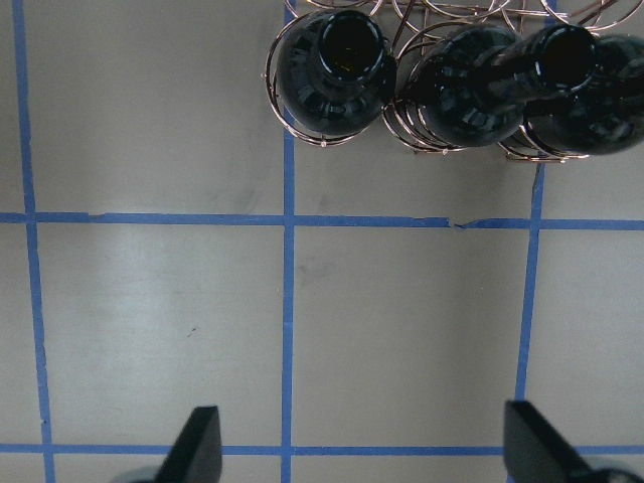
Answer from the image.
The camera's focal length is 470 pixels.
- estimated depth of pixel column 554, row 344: 0.468 m
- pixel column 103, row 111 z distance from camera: 0.426 m
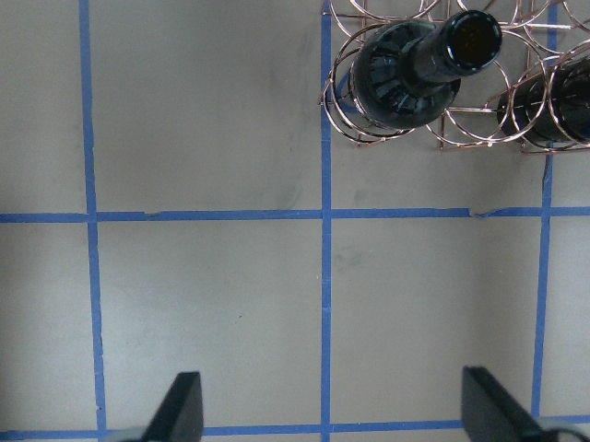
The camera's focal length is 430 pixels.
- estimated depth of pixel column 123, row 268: 0.448 m
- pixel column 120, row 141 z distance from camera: 0.435 m
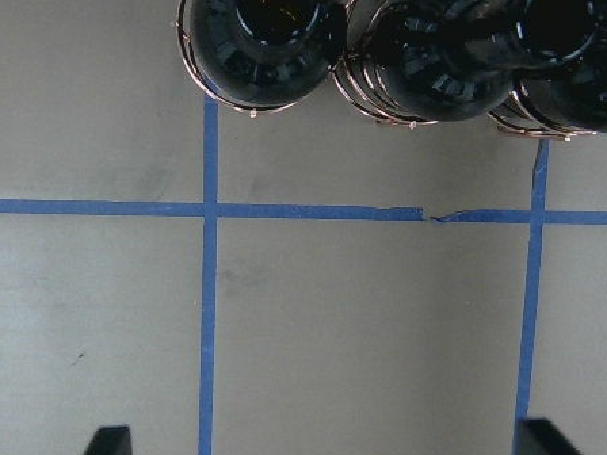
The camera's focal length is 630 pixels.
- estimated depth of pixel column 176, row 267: 0.453 m
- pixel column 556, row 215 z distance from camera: 0.464 m
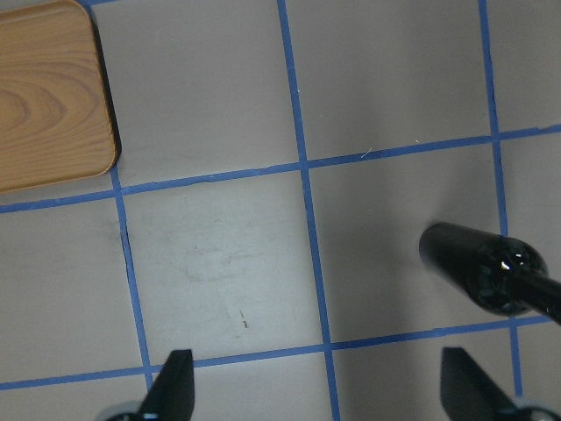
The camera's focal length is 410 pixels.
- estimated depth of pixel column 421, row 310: 0.526 m
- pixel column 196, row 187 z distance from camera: 0.520 m
